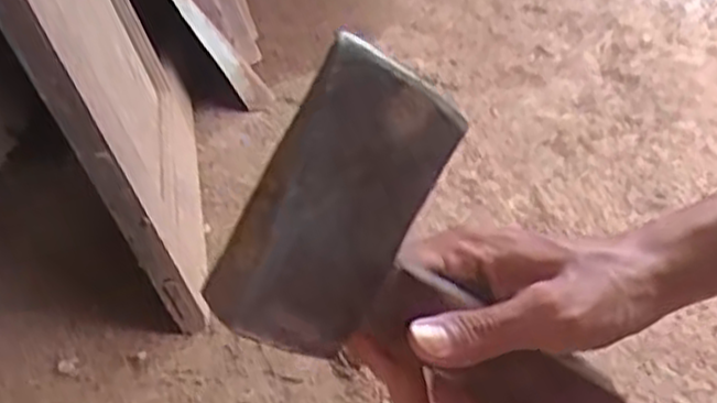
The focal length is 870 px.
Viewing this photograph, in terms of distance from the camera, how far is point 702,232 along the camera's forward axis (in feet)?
1.286

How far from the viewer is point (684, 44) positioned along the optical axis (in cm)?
110.7

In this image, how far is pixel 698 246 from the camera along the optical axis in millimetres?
391

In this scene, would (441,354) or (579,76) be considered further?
(579,76)

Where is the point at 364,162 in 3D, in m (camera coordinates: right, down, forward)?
(0.002, -0.014, 0.311)

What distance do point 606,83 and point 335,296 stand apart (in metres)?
0.817

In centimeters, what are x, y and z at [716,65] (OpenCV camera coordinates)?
(42.0, -15.9, 105.7)

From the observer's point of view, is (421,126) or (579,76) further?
(579,76)

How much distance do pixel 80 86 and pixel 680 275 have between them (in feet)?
1.598

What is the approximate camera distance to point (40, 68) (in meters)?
0.621

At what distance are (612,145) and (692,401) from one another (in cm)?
35.2

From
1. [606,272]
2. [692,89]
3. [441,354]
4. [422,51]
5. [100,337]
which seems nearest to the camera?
[441,354]

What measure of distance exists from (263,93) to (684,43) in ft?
1.720

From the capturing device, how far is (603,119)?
1.007 metres

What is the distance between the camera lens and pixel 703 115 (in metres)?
0.984

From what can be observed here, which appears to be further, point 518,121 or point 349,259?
point 518,121

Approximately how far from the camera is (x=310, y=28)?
4.256ft

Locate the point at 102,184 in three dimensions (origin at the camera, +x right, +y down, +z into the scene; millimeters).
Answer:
(-202, -14, 679)

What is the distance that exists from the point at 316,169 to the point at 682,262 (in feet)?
0.599

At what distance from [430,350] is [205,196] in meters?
0.683

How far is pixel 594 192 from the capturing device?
91.6cm

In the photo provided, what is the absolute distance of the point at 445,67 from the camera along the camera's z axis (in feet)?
3.756

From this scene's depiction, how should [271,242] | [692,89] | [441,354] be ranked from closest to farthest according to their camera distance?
[271,242] < [441,354] < [692,89]
